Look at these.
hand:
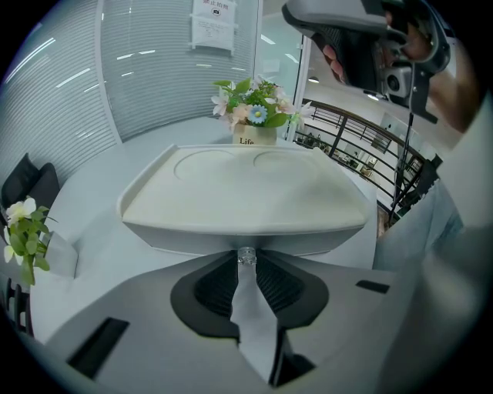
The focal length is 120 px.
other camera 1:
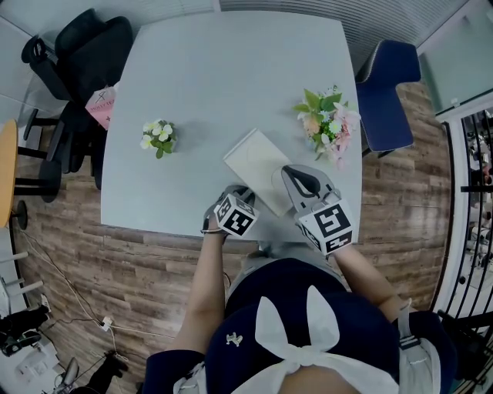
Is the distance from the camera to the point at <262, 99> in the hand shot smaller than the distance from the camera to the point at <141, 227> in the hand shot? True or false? false
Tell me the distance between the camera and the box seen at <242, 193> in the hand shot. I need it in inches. approximately 4.2 inches
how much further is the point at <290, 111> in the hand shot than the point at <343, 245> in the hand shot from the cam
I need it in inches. approximately 2.3 inches
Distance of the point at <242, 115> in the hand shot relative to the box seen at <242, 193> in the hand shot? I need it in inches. approximately 8.7 inches
